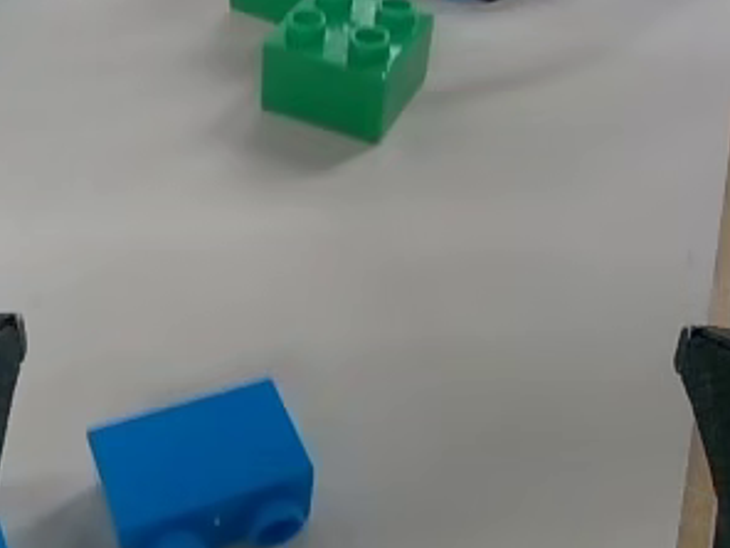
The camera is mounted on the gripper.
Edge to edge, the blue block located at (203, 475) spans 3.1 centimeters.
The camera is separated from the blue block located at (203, 475) by 14.7 centimeters.
